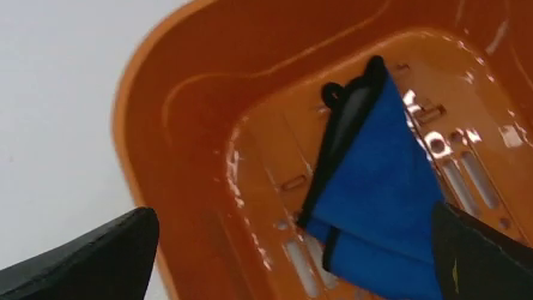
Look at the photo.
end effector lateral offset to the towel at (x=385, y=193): 63 millimetres right
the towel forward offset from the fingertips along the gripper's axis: 124 millimetres
